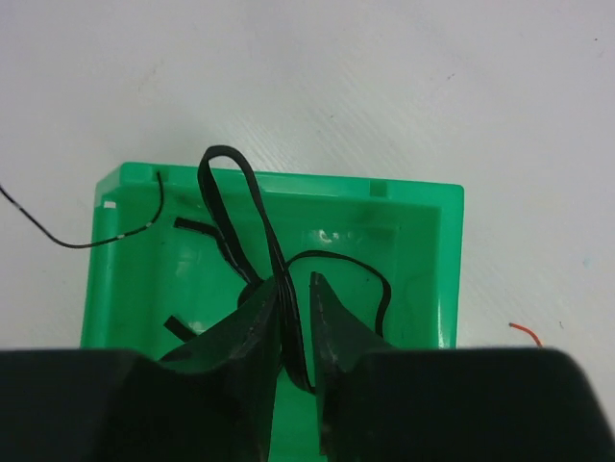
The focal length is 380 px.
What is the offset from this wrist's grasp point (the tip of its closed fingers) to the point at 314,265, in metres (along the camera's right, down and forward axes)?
(0.008, 0.000, 0.081)

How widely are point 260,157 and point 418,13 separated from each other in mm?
140

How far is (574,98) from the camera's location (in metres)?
0.24

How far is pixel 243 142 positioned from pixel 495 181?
15.9cm

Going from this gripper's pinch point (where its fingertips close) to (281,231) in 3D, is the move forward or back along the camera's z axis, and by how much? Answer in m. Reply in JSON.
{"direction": "forward", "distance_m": 0.082}

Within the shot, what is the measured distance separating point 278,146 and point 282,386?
14.6 centimetres

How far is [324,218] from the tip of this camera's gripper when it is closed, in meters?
0.08

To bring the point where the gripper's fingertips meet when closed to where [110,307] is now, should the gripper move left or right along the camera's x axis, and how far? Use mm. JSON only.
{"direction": "left", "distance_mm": 94}

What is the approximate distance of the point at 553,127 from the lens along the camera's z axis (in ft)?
0.78

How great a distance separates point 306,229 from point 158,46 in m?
0.15

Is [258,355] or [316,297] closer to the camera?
[258,355]

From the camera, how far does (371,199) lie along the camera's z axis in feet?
0.60

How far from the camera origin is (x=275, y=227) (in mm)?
231

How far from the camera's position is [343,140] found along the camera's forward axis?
0.783 ft

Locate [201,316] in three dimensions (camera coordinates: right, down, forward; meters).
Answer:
(-0.065, 0.050, 0.228)

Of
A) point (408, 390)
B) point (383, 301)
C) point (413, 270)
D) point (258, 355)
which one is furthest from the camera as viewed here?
point (383, 301)

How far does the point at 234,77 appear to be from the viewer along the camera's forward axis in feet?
0.80

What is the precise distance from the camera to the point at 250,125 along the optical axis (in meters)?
0.24

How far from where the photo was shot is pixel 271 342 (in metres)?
0.10

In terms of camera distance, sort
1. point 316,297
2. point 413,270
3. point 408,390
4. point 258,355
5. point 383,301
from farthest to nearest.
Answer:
point 383,301 > point 413,270 > point 316,297 > point 258,355 > point 408,390

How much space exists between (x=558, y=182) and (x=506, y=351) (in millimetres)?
248

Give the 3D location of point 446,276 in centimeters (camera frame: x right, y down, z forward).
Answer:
(6.4, 2.0, 17.6)

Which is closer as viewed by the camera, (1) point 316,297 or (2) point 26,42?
(1) point 316,297

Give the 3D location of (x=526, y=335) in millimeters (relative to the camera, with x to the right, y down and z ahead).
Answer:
(131, 61, 227)

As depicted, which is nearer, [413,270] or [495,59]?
[413,270]

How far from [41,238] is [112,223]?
0.08 meters

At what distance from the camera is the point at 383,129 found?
239 millimetres
